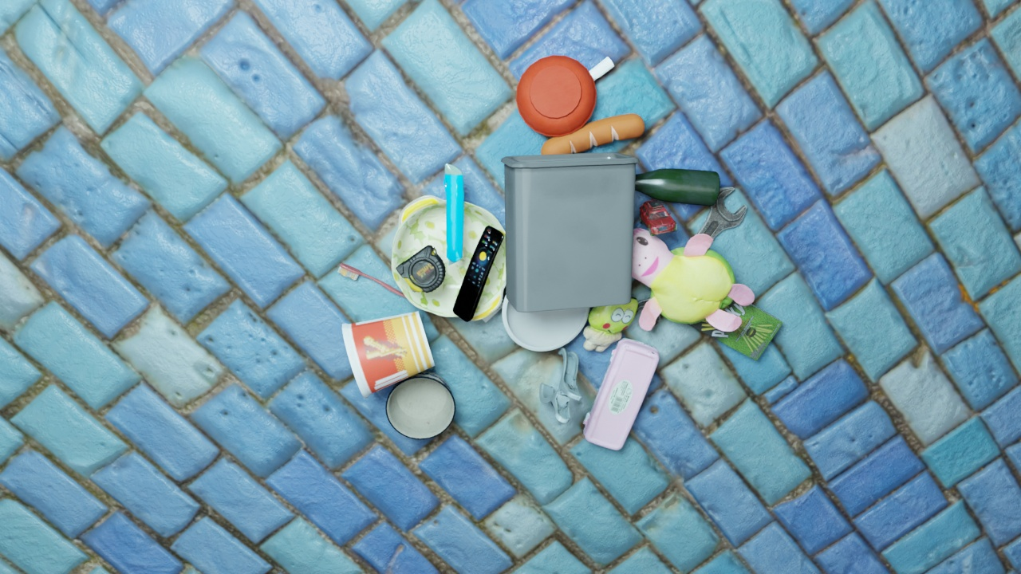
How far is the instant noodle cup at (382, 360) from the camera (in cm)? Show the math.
Opposite edges: (349, 362), (427, 338)
True size across the view ≈ 13.2 cm
Apparent size = sqrt((427 - 349)^2 + (362 - 338)^2) = 82 px
Focal length ≈ 730 px
Depth = focal length * true size / apparent size = 730 * 13.2 / 82 = 117.5 cm
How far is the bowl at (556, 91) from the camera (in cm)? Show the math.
Opposite edges: (555, 55), (555, 137)
True size across the view ≈ 12.3 cm
Apparent size = 137 - 55 = 82 px
Depth = focal length * true size / apparent size = 730 * 12.3 / 82 = 109.5 cm
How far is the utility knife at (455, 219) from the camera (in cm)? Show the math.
Opposite edges: (453, 165), (456, 262)
True size across the view ≈ 14.6 cm
Apparent size = sqrt((456 - 453)^2 + (262 - 165)^2) = 97 px
Depth = focal length * true size / apparent size = 730 * 14.6 / 97 = 109.9 cm
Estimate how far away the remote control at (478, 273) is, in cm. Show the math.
Opposite edges: (495, 228), (460, 318)
True size across the view ≈ 15.0 cm
Apparent size = sqrt((495 - 460)^2 + (318 - 228)^2) = 97 px
Depth = focal length * true size / apparent size = 730 * 15.0 / 97 = 112.9 cm
